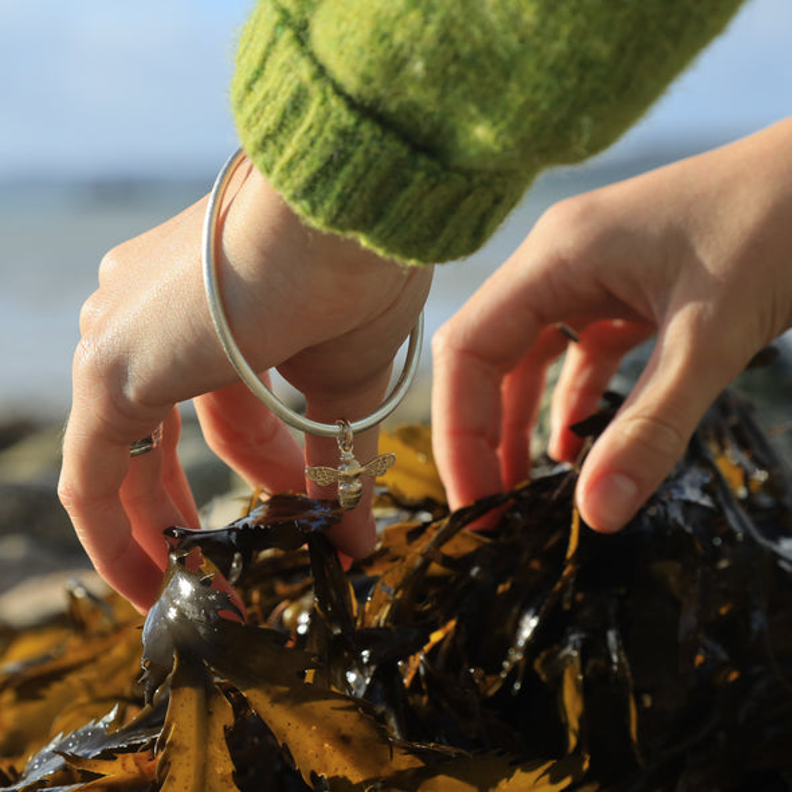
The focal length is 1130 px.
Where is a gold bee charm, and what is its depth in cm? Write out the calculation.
Position in the image: (349, 470)
Endpoints: (321, 486), (395, 454)
Size in pixels = sqrt((395 - 321)^2 + (486 - 454)^2) = 81 px
True size: about 1.9 cm
Distance = focal length * true size / size in pixels = 1130 * 1.9 / 81 = 26.5 cm
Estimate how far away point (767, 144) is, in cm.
31.8
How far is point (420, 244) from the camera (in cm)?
23.2
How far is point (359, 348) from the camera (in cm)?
26.8
